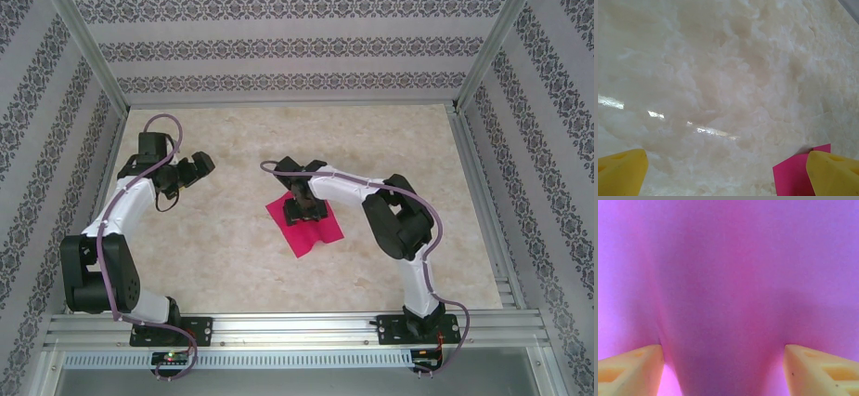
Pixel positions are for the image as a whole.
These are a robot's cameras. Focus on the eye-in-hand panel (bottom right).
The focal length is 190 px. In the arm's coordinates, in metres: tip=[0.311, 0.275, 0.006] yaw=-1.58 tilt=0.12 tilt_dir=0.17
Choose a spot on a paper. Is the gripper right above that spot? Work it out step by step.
Paper: at (722, 260)
Spot straight below the gripper: (724, 353)
Gap right in the image ~ 0.000 m
Gap up in the image ~ 0.047 m
Image right, in the arm's axes = (cos(yaw), sin(yaw)) = (cos(-1.58), sin(-1.58)) = (-0.009, -1.000)
Image up, in the arm's axes = (-sin(yaw), cos(yaw)) = (1.000, -0.009)
Move = gap right * image right + gap up * image up = 0.000 * (-0.009, -1.000) + 0.047 * (1.000, -0.009) = (0.047, 0.000) m
New position = tip + move = (0.311, 0.275) + (0.047, 0.000) = (0.358, 0.275) m
Distance to move = sqrt(0.047**2 + 0.000**2) = 0.047 m
Lined up (within 0.02 m)? 0.047 >= 0.02, so no
